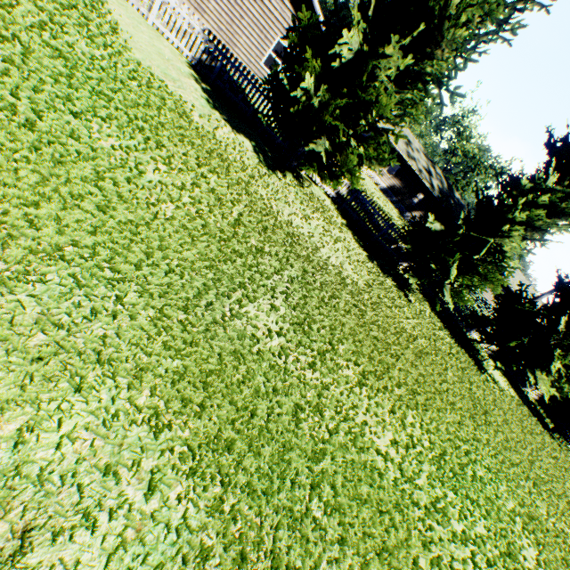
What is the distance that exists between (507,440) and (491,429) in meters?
1.48

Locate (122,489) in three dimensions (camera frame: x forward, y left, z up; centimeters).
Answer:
(232, 132, -166)

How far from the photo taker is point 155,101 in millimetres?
6480

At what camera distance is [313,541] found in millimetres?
3174

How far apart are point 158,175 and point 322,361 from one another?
177 inches

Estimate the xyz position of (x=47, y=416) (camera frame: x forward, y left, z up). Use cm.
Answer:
(226, 188, -104)

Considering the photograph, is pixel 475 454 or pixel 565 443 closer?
pixel 475 454

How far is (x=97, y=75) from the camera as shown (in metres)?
5.48

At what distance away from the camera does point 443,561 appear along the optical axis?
449 centimetres

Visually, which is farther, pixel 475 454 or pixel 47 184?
pixel 475 454

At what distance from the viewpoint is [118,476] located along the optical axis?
2299 millimetres

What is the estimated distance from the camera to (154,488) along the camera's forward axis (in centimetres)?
239

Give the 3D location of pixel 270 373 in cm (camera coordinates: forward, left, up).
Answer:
(415, 21, -129)

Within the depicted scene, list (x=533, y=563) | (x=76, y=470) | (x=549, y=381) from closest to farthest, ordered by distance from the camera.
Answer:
(x=76, y=470) < (x=533, y=563) < (x=549, y=381)

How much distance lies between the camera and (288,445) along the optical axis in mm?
3613

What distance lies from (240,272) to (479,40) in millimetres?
9166

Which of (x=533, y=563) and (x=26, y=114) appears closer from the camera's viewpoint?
(x=26, y=114)

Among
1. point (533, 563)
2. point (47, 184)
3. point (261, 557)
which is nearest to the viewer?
point (261, 557)

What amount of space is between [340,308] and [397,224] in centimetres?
2268

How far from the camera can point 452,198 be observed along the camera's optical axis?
36844 millimetres

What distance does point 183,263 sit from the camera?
4.20 meters

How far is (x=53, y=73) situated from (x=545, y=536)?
15.3m

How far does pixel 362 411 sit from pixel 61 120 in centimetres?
676
